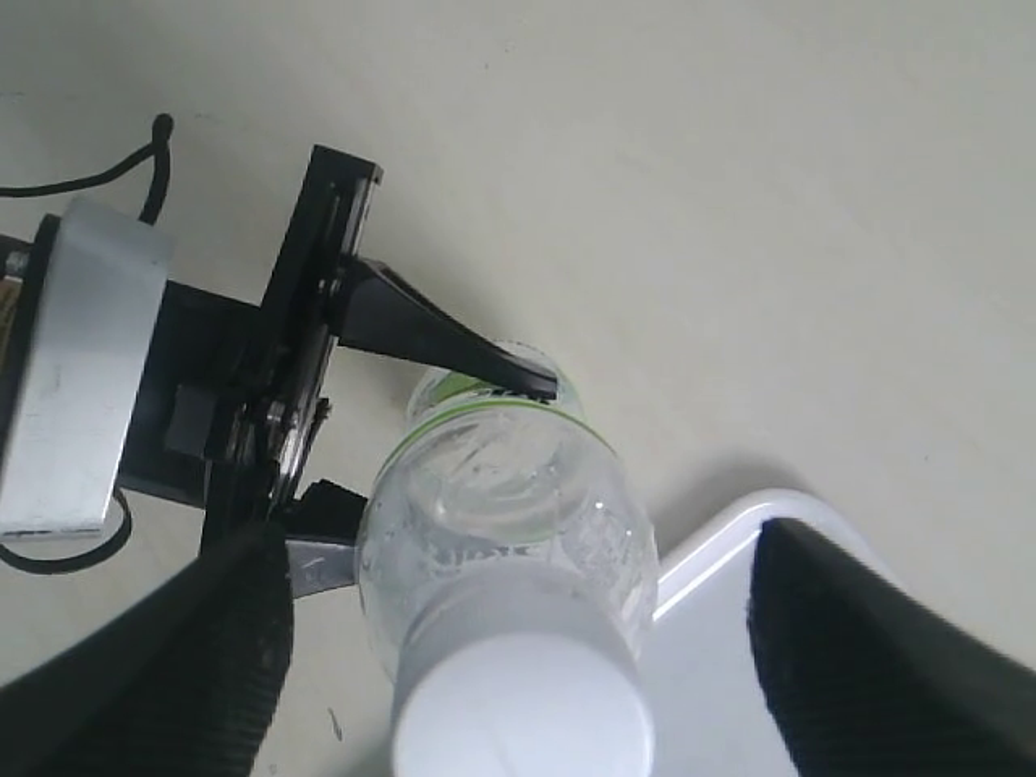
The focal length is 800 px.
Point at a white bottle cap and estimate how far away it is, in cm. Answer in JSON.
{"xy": [515, 683], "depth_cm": 12.1}
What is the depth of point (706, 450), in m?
0.35
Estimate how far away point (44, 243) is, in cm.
17.3
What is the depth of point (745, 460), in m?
0.35
